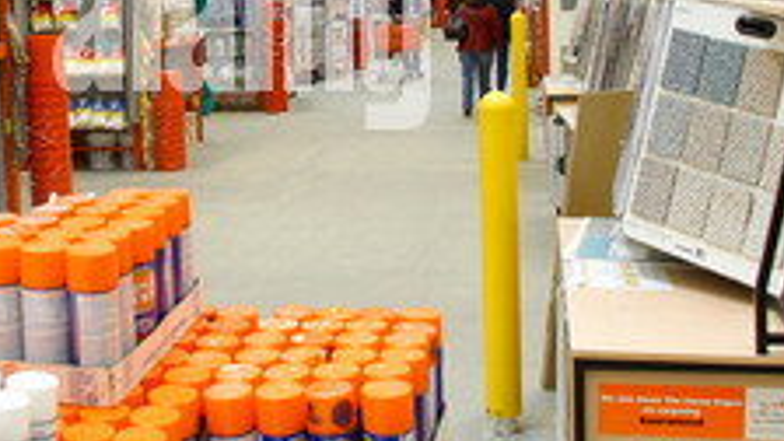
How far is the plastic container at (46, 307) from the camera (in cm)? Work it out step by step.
Edge pixels: (42, 236), (48, 364)
Real span ≈ 25.2 cm
Span in the image = √((48 − 42)² + (364 − 236)²) = 128 px
Focal length ≈ 1160 px
Distance from the camera = focal length × real span / span in the image = 1160 × 25.2 / 128 = 228.4 cm
